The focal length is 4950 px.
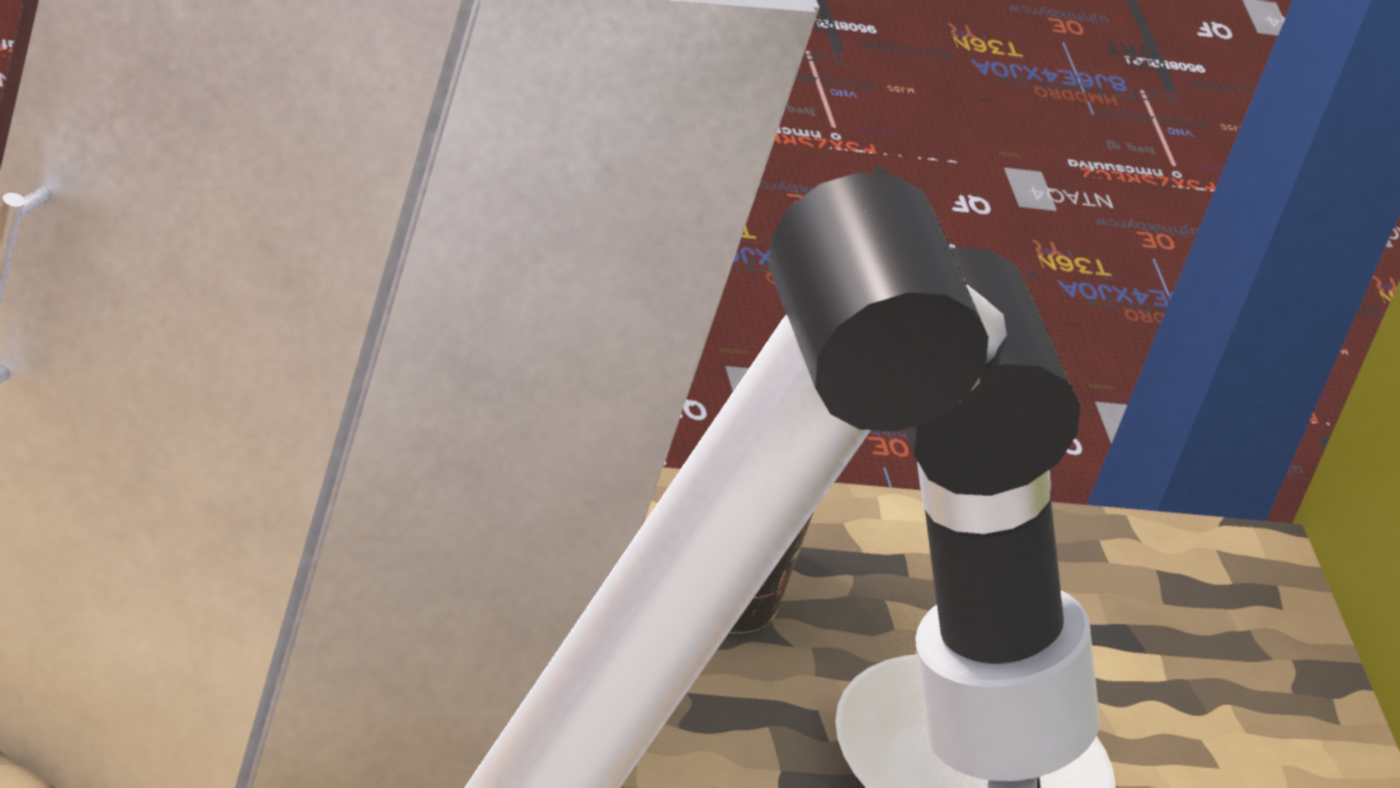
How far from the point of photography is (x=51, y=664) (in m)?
2.645

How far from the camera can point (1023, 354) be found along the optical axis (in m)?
2.219

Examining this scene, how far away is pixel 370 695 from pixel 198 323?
0.779 feet

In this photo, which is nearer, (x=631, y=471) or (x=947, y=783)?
(x=631, y=471)

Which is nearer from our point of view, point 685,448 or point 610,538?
point 610,538

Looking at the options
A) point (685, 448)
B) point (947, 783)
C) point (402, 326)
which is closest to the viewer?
point (402, 326)

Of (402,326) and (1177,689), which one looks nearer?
(402,326)

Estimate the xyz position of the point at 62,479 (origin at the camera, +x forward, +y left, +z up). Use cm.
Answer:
(258.2, 33.3, -4.5)

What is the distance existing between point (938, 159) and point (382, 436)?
2.493 metres

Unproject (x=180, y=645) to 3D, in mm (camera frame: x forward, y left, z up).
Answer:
(2588, 272, -132)

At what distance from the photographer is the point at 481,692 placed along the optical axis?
261.8 centimetres

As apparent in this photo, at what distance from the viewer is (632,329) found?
248.0cm

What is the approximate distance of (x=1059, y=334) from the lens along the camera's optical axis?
474.6 cm

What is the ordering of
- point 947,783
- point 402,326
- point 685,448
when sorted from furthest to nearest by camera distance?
1. point 685,448
2. point 947,783
3. point 402,326

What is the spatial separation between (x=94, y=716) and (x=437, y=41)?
502 millimetres

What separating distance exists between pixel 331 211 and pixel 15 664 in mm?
390

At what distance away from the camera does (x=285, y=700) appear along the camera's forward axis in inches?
101.79

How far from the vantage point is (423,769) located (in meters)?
2.645

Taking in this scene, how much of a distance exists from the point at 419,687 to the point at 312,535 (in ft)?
0.431

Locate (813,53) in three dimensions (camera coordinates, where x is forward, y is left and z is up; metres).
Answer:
(5.024, -0.115, 0.346)

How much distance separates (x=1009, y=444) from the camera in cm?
224.2

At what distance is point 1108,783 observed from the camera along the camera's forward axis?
289.4cm

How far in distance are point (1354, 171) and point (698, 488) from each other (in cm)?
178.8
